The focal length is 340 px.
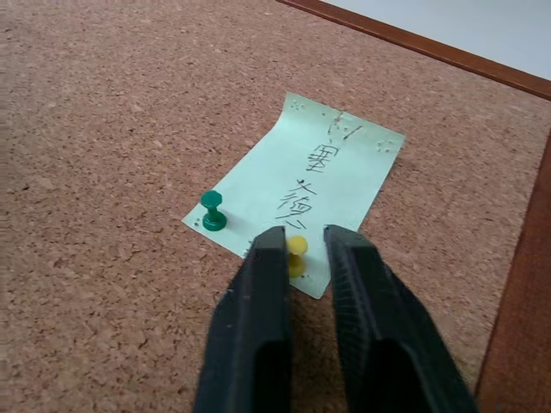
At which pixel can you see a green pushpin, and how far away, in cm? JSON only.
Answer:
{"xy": [213, 212], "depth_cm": 10.6}

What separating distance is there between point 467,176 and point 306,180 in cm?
6.6

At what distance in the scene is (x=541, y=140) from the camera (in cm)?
15.1

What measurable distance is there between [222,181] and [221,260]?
0.033m

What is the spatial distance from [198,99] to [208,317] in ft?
0.332

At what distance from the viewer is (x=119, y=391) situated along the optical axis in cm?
7.9

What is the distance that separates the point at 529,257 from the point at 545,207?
0.027 metres

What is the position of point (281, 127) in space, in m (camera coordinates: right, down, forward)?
(0.004, -0.034, 0.143)

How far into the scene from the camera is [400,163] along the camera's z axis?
0.135 meters

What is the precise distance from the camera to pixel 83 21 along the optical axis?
0.191 meters

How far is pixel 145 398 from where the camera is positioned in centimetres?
7.9

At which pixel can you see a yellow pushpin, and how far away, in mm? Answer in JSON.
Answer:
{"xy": [295, 253], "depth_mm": 94}

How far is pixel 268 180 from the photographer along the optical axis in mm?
124

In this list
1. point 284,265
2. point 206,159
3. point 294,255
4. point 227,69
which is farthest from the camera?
point 227,69

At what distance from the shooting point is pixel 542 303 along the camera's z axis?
9.9 cm

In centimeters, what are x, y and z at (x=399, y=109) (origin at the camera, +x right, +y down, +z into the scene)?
(6.1, -4.6, 15.9)

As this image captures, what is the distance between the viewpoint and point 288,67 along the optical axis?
0.175 metres

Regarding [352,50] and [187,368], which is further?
[352,50]

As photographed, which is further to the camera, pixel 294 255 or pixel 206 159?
pixel 206 159
